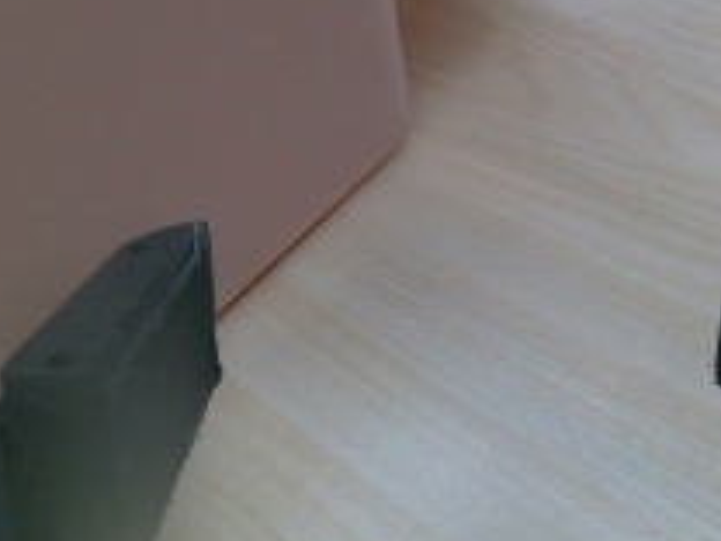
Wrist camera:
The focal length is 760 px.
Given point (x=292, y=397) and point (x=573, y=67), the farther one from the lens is point (x=573, y=67).
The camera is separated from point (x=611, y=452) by 16.7 cm.
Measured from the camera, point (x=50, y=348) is 7.2 cm away.
